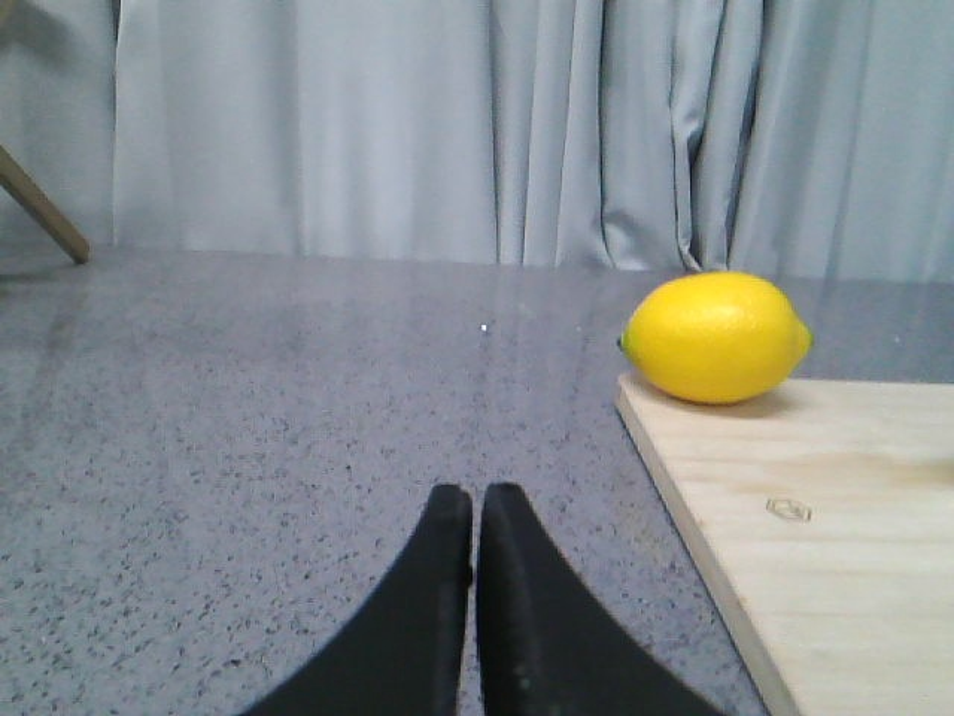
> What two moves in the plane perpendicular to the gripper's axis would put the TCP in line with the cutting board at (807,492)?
right: 5.5 in, then down: 4.0 in
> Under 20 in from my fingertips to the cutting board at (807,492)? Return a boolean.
true
